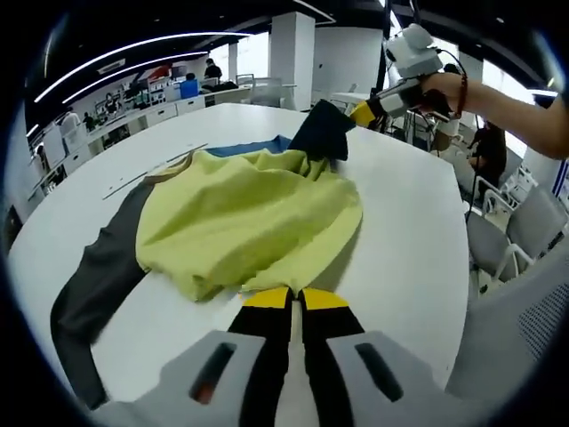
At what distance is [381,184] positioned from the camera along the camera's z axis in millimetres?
287

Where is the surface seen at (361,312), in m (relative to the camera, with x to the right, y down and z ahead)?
(0.057, 0.085, 0.132)

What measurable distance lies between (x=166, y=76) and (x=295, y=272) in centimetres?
681.4

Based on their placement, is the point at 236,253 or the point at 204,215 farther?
the point at 204,215

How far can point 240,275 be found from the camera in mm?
146

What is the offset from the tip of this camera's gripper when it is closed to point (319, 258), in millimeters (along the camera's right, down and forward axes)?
(26, -9, 34)

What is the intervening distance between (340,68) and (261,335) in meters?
5.338

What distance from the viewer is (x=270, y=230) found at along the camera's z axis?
17.2 cm

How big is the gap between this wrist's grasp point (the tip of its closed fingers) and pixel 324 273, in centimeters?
4.9

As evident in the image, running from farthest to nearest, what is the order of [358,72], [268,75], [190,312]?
[268,75]
[358,72]
[190,312]

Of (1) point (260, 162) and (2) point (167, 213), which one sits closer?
(2) point (167, 213)

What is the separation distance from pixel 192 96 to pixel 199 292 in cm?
254.2

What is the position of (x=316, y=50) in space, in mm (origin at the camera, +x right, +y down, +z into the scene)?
(632, -4345, 3706)

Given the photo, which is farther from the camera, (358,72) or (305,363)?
(358,72)

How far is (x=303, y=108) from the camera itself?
4110 mm

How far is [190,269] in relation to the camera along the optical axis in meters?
0.134

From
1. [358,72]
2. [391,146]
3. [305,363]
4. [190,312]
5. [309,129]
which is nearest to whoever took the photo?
[305,363]

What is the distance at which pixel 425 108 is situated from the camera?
0.623ft

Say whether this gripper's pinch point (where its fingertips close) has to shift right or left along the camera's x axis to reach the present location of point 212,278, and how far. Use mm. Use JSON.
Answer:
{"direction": "left", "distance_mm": 61}

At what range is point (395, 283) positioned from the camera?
15.2 centimetres

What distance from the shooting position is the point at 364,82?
3601 mm

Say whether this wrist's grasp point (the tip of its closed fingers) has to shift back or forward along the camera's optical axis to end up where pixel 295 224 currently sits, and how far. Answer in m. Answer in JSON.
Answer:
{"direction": "forward", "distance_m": 0.058}

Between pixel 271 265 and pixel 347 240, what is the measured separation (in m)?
0.075

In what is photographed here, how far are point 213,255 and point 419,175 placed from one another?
1.308ft

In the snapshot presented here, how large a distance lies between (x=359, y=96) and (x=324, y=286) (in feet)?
7.588

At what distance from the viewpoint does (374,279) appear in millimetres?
156

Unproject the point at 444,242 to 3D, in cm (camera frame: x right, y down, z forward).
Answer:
(20.4, 4.4, 19.0)
